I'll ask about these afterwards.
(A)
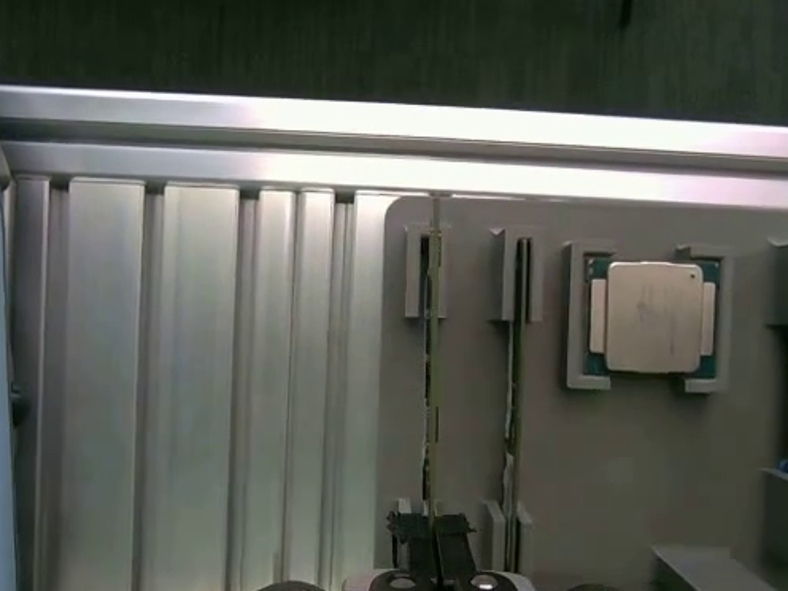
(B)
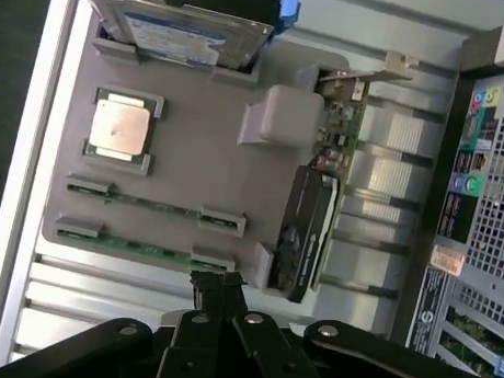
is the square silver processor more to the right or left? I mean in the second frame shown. left
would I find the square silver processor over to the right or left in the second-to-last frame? right
